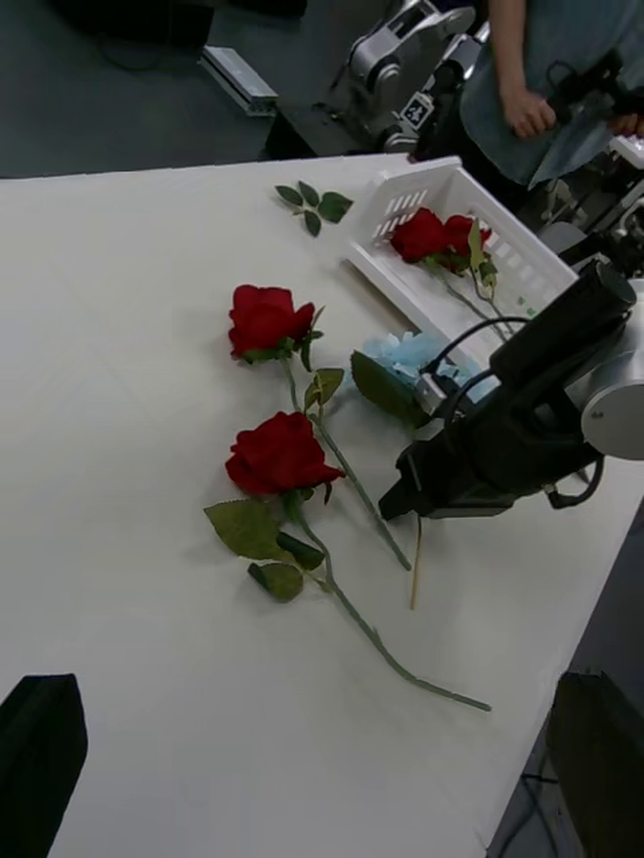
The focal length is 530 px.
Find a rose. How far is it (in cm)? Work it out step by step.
Position in the image: (278, 453)
Opposite edges: (235, 482), (317, 441)
Size in the image = √((317 − 235)² + (482 − 441)²) = 92 px
True size ≈ 7.5 cm
Distance from the camera = focal length × true size / size in the image = 530 × 7.5 / 92 = 43.2 cm
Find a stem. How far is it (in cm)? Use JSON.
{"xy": [295, 507], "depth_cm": 44.9}
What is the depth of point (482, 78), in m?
1.216
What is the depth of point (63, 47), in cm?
206.0
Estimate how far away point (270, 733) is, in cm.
36.0
